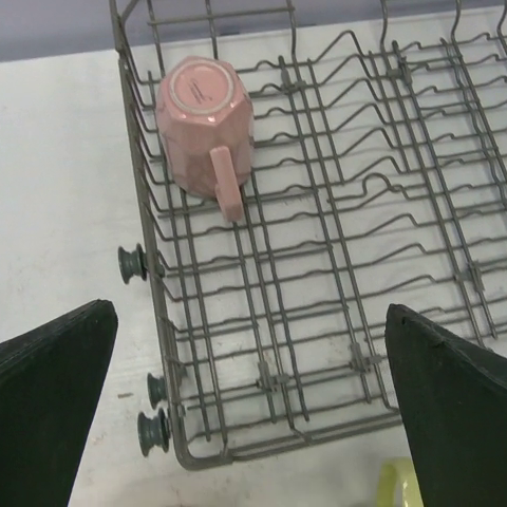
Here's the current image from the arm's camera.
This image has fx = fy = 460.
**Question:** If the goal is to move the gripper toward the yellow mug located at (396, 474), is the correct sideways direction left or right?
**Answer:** right

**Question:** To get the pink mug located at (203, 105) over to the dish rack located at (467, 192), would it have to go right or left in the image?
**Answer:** right

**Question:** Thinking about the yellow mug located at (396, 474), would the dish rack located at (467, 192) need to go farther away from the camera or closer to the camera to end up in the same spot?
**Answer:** closer

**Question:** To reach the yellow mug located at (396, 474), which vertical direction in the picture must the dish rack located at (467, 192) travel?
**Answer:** down

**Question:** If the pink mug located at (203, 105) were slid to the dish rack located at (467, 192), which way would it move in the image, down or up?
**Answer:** down

